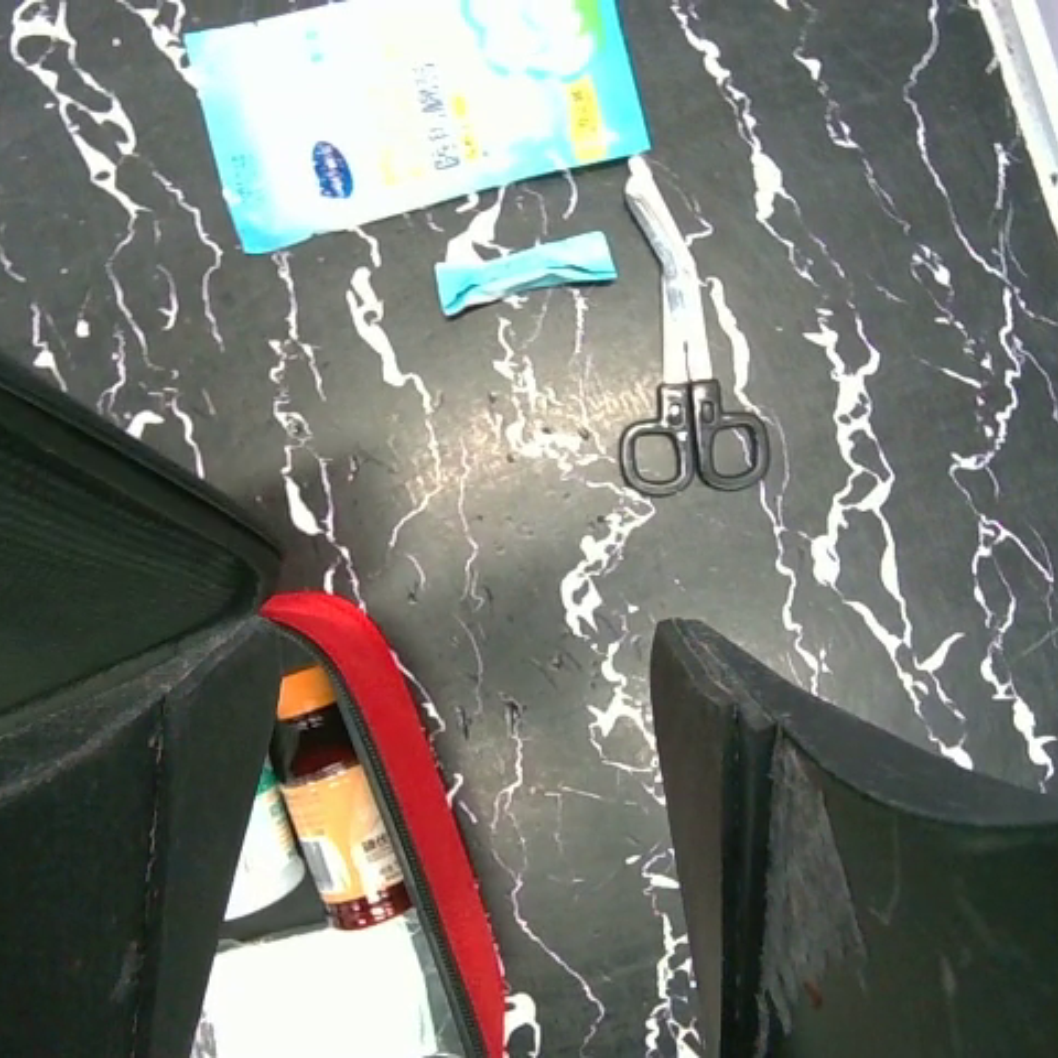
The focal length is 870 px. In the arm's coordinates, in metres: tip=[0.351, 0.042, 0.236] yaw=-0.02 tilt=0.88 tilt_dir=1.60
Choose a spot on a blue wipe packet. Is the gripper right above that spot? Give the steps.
Blue wipe packet: pixel (419, 111)
Going straight down, the gripper lands at: (508, 574)
Gap right in the picture: about -0.036 m
Gap up in the picture: about 0.190 m
Picture right, in the arm's axes = (cos(yaw), sin(yaw)) = (cos(-0.02), sin(-0.02)) = (1.000, -0.020)
Picture up, in the arm's axes = (-sin(yaw), cos(yaw)) = (0.020, 1.000)
Move = gap right * picture right + gap up * picture up = -0.036 * (1.000, -0.020) + 0.190 * (0.020, 1.000) = (-0.032, 0.191) m
Goal = tip + move = (0.351, 0.042) + (-0.032, 0.191) = (0.319, 0.233) m
Distance to move = sqrt((-0.032)^2 + 0.191^2) = 0.194 m
Lined up (within 0.02 m)? 0.194 >= 0.02, so no
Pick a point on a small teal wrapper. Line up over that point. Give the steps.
Small teal wrapper: pixel (525, 270)
Going straight down, the gripper lands at: (508, 574)
Gap right in the picture: about 0.007 m
Gap up in the picture: about 0.128 m
Picture right, in the arm's axes = (cos(yaw), sin(yaw)) = (cos(-0.02), sin(-0.02)) = (1.000, -0.020)
Picture up, in the arm's axes = (-sin(yaw), cos(yaw)) = (0.020, 1.000)
Move = gap right * picture right + gap up * picture up = 0.007 * (1.000, -0.020) + 0.128 * (0.020, 1.000) = (0.010, 0.128) m
Goal = tip + move = (0.351, 0.042) + (0.010, 0.128) = (0.361, 0.170) m
Distance to move = sqrt(0.010^2 + 0.128^2) = 0.128 m
Lined up already (within 0.02 m)? 0.128 >= 0.02, so no
